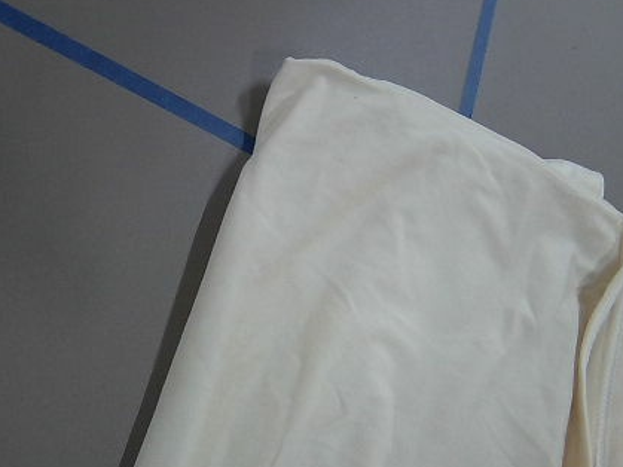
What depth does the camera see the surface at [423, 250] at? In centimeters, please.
37.8 cm.
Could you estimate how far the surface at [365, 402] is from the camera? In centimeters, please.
33.9 cm.
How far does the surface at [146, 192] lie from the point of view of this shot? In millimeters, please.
313 mm.
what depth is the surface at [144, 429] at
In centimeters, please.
28.8 cm.
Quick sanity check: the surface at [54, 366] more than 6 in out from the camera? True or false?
True.
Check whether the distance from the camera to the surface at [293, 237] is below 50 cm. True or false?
True.
